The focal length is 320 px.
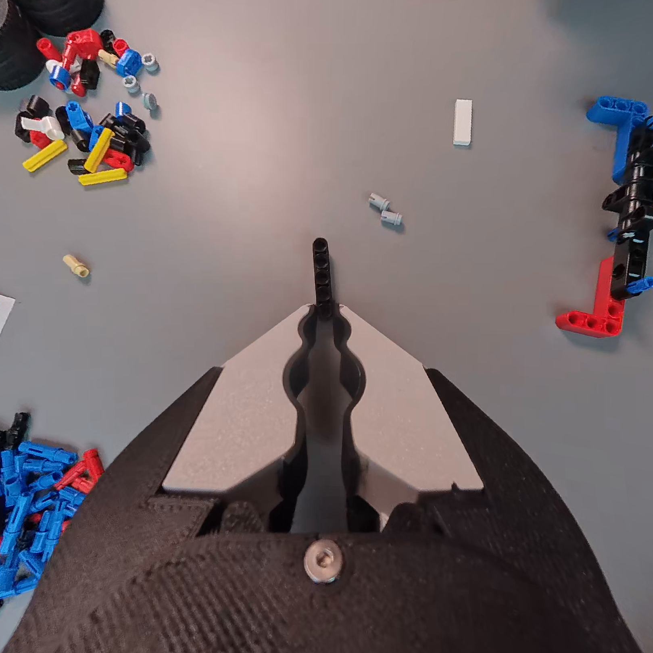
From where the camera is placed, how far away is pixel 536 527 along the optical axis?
0.187ft

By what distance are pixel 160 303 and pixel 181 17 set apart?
16.6 centimetres

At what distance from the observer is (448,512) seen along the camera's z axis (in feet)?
0.20

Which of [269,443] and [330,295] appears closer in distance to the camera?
[269,443]

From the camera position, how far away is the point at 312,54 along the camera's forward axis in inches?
7.26

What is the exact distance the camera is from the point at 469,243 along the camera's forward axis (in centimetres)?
16.2

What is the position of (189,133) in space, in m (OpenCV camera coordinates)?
(-0.073, -0.102, 0.177)

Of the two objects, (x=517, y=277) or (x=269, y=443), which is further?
(x=517, y=277)

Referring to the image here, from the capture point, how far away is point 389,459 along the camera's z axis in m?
0.07

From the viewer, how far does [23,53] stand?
174mm

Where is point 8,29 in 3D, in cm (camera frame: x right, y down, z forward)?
(-15.7, -14.6, 16.6)

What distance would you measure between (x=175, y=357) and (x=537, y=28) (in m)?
0.26

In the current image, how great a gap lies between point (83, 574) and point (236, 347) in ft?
0.36

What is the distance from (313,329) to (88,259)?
12.5cm

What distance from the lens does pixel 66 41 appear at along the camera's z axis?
0.18m

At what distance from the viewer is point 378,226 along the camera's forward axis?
16.5 centimetres

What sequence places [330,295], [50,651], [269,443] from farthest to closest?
[330,295] → [269,443] → [50,651]

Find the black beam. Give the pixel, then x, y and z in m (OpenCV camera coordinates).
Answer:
(321, 270), at (-0.003, -0.025, 0.150)
